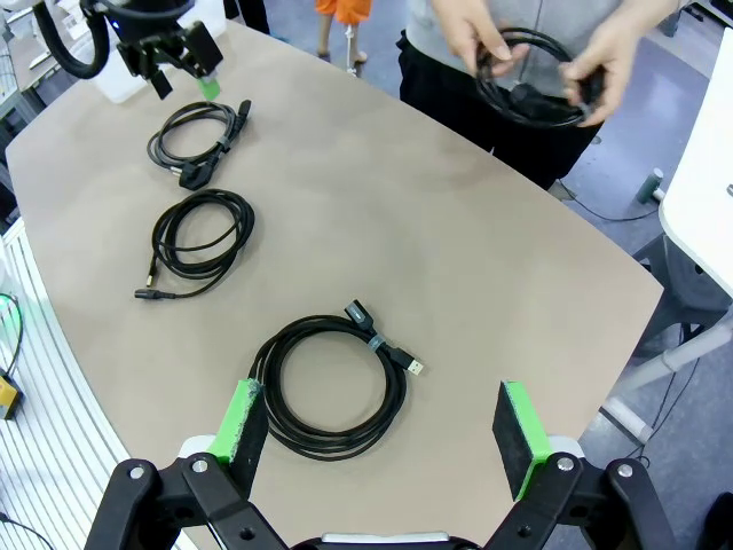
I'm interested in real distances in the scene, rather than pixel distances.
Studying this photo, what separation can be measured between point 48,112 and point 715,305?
5.937ft

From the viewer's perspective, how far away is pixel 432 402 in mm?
409

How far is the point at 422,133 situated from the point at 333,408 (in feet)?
1.280

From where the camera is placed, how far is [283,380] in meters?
0.429

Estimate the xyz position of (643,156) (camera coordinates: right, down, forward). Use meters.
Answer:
(1.316, -0.609, 1.613)

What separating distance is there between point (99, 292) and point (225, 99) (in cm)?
38.2

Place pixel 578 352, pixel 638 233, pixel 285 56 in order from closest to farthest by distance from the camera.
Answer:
pixel 578 352 → pixel 285 56 → pixel 638 233

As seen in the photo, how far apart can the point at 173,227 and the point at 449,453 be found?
439mm

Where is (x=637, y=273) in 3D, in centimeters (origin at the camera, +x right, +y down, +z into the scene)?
(34.3, -1.4, 45.1)

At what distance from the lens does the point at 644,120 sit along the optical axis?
1712 mm

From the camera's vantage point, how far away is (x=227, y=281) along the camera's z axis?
1.591 ft

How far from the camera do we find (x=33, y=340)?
0.631 metres

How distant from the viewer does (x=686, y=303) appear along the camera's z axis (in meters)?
0.889

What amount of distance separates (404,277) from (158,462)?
0.353 m

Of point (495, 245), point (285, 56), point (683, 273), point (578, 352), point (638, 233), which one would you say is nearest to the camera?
point (578, 352)

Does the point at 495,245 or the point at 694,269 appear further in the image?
the point at 694,269

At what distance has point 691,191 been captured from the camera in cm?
50.9

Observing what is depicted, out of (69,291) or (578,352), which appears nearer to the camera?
(578,352)

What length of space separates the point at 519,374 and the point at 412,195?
255mm

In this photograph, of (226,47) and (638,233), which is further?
(638,233)

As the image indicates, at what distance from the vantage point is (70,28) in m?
1.245

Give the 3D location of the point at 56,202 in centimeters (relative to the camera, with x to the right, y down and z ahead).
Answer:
(-55.0, -14.5, 58.0)

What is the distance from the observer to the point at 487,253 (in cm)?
47.6
